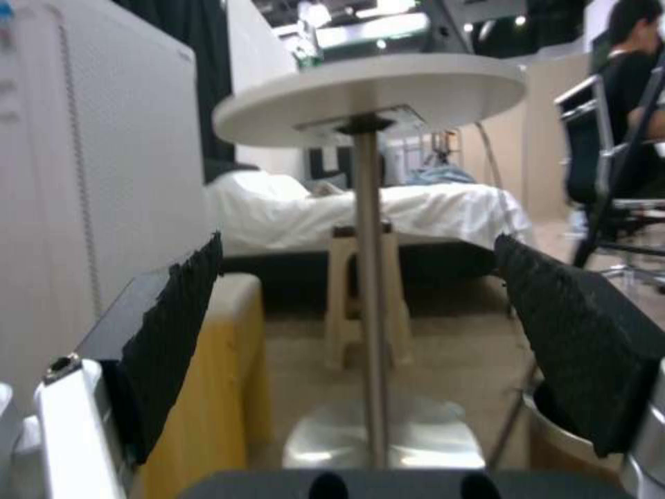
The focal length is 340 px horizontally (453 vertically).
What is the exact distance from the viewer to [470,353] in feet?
4.951

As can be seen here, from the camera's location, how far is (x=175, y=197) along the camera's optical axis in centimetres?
118.8

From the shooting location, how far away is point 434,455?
93.9cm

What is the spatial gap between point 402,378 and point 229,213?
1.295 meters

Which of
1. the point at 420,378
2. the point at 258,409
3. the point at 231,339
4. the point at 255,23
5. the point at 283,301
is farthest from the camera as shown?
the point at 255,23

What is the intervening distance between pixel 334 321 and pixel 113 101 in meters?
1.003

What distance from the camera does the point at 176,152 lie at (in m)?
1.197

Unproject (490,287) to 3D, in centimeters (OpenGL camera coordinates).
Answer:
(108.9, -21.1, -231.5)

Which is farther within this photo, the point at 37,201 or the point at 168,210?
the point at 168,210

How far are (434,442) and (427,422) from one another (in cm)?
8.7

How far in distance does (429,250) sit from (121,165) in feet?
5.093

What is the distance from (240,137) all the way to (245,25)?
8.955 ft

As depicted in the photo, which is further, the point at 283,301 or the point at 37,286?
the point at 283,301

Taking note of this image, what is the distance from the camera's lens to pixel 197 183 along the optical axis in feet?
4.260

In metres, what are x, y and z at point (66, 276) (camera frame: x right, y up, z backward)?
(-0.708, -0.059, -0.884)

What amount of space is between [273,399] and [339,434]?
0.349 meters

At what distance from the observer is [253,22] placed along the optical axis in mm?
3356

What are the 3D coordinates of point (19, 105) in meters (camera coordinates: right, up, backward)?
(-0.801, 0.270, -0.854)

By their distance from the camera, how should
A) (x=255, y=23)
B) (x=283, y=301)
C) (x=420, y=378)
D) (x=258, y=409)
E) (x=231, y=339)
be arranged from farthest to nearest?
(x=255, y=23)
(x=283, y=301)
(x=420, y=378)
(x=258, y=409)
(x=231, y=339)

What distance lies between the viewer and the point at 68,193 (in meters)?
0.852

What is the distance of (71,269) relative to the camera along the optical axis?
2.878 feet

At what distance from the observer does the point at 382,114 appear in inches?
30.41
